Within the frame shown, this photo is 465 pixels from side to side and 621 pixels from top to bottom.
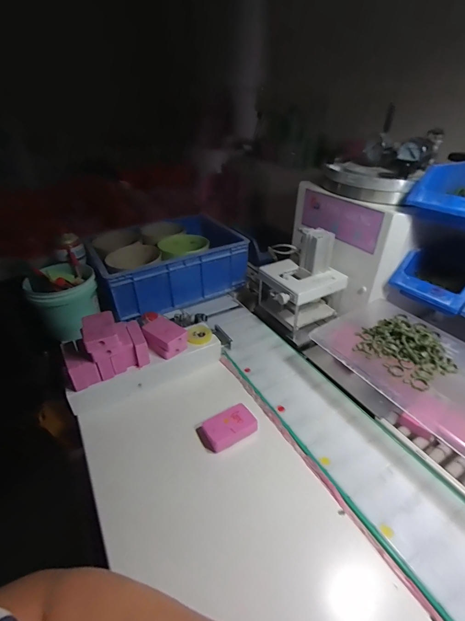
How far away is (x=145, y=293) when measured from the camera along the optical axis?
2.168 ft

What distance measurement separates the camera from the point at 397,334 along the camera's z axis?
45.1cm

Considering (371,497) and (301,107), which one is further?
(301,107)

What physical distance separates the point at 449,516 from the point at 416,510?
3.4cm

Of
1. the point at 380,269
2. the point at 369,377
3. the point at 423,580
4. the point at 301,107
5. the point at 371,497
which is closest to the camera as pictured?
the point at 423,580

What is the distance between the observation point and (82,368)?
0.457 meters

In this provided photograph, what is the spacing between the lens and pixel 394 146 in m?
0.590

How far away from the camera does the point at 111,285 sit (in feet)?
1.955

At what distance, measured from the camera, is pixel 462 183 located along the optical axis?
52.4 centimetres

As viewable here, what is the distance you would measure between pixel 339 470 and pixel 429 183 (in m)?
0.450

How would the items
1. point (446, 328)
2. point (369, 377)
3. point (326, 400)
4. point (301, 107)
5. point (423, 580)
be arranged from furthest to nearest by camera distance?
point (301, 107) → point (446, 328) → point (326, 400) → point (369, 377) → point (423, 580)

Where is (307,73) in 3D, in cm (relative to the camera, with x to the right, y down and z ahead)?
(22.5, -70.8, 94.3)

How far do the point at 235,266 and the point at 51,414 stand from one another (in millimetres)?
470

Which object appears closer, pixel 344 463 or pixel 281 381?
pixel 344 463

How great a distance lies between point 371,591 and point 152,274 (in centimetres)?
79.8

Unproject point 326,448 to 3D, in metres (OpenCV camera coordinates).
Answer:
(0.128, 0.189, 0.430)

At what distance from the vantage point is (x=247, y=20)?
1.235m

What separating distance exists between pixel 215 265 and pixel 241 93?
110.4cm

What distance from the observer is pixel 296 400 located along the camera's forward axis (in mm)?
496

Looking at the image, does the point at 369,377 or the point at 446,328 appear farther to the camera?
the point at 446,328

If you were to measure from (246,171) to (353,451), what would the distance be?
1.056 m

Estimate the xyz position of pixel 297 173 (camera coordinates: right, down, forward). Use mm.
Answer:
(224, -469, 1080)

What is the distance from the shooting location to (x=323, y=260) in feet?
2.074
